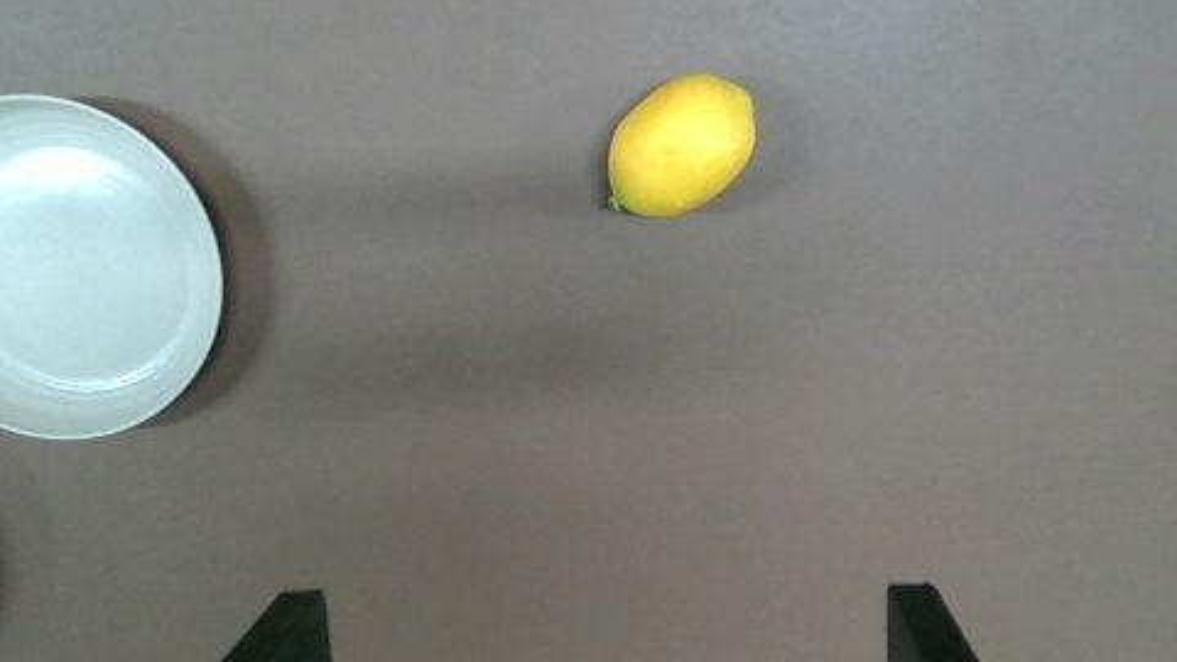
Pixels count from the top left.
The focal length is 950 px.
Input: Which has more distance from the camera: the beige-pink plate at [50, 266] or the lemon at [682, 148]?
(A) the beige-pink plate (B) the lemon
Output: (A) the beige-pink plate
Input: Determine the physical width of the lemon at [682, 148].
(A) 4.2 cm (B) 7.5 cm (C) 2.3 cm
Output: (B) 7.5 cm
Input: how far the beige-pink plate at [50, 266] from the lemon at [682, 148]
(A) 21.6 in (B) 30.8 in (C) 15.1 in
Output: (C) 15.1 in
